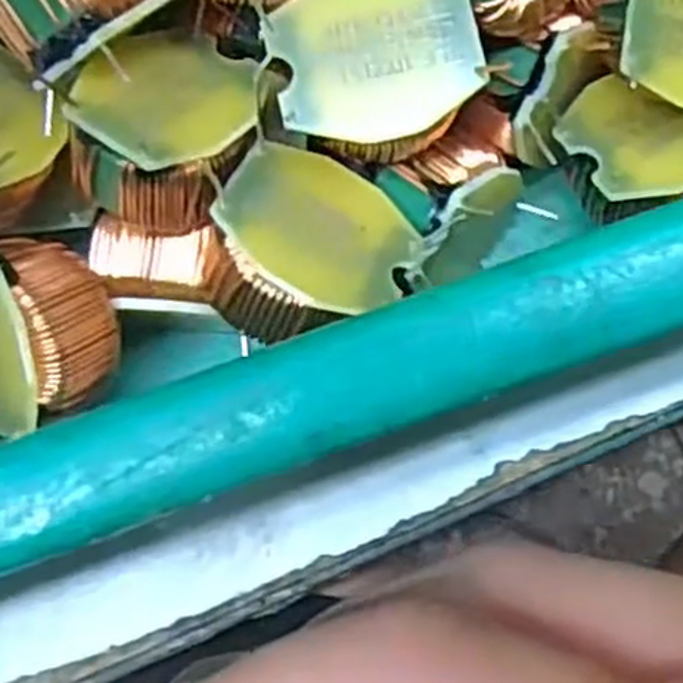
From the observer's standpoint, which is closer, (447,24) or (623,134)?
(447,24)

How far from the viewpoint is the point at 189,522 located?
19.1 cm

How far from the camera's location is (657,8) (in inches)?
5.80

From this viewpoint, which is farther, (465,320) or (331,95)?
(331,95)

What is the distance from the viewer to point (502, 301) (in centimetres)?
11.4

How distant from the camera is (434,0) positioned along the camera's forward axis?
0.146 m

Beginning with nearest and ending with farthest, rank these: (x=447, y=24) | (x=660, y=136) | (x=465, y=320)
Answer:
(x=465, y=320) → (x=447, y=24) → (x=660, y=136)

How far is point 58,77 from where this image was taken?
14.7 cm

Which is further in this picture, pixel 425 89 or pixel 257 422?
pixel 425 89

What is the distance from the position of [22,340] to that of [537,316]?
80 millimetres

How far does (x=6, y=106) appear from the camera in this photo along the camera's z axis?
0.158 m

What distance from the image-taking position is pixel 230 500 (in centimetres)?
19.1

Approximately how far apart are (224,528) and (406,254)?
0.216 ft

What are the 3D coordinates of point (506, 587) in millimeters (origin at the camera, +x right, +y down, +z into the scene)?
(18, 26, 113)

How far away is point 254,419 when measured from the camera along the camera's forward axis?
0.376ft

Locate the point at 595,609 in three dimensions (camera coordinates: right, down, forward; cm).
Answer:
(2.7, 2.8, 10.8)

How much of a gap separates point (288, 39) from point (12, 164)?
4.5 centimetres

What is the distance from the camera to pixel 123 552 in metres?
0.192

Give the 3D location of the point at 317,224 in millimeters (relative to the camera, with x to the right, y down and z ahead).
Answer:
(-3, -18, 154)

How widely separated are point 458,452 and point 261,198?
67 mm

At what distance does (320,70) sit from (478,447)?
7.9cm

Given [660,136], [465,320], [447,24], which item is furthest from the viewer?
[660,136]
